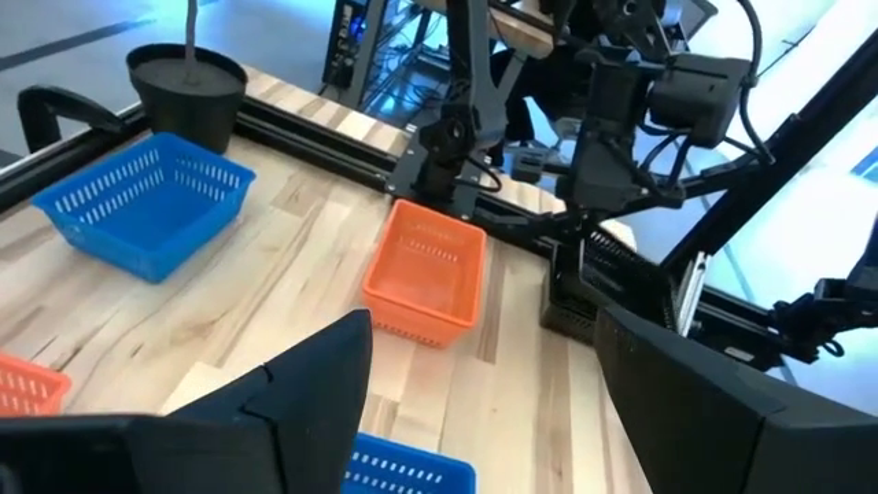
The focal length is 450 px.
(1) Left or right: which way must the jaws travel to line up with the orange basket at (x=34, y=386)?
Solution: left
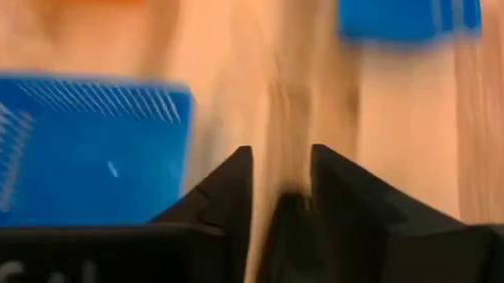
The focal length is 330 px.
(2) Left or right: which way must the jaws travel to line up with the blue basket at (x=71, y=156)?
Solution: left
